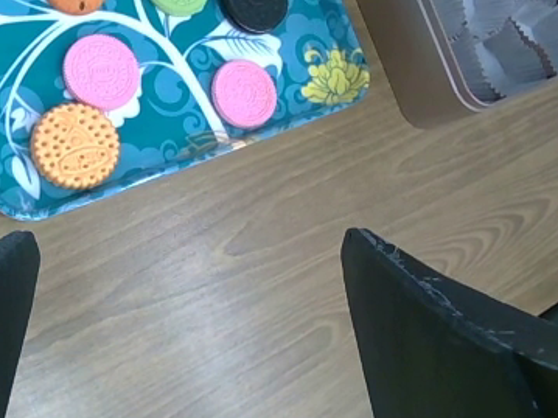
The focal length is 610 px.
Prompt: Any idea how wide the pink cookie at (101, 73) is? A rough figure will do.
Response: about 4 cm

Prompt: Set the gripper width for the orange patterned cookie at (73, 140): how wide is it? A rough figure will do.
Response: about 5 cm

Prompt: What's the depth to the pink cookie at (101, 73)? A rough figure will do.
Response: about 35 cm

